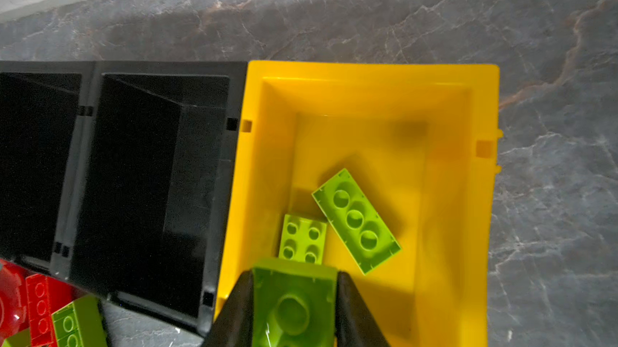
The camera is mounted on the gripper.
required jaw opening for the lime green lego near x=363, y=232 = 3.1cm
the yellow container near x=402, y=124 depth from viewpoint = 18.1cm
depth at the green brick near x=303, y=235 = 17.3cm
